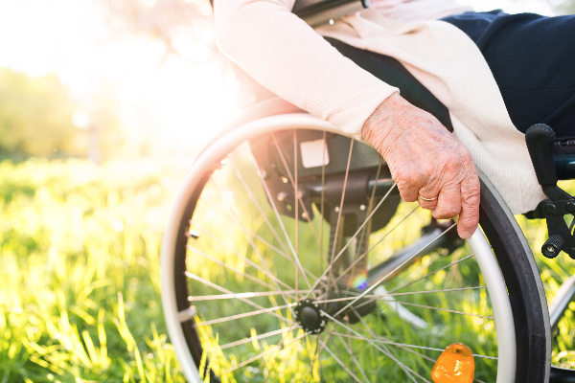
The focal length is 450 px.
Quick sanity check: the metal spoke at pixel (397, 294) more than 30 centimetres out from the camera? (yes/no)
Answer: yes
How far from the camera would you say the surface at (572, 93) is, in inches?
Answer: 18.9 inches
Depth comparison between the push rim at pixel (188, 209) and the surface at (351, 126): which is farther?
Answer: the push rim at pixel (188, 209)
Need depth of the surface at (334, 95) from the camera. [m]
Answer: 0.509 metres
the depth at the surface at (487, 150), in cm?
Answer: 51.8 centimetres
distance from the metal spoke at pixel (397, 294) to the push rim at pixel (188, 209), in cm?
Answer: 33.5 centimetres
